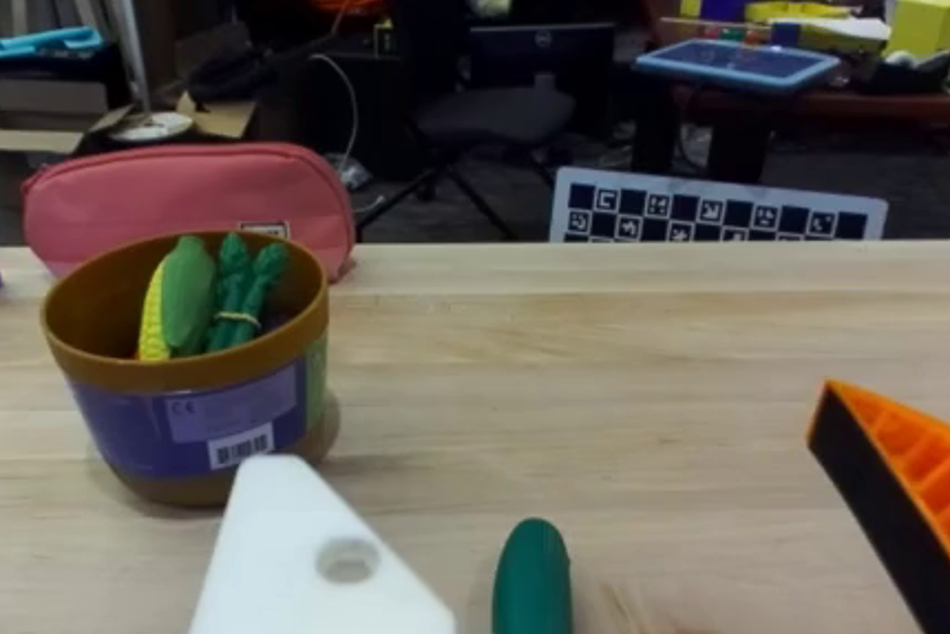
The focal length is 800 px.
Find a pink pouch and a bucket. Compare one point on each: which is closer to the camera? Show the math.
Pink pouch: at (115, 197), depth ≈ 56.6 cm
Bucket: at (184, 414), depth ≈ 37.6 cm
Depths: 37.6 < 56.6
Answer: bucket
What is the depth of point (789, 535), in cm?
39.7
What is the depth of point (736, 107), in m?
1.448
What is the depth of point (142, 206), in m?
0.568
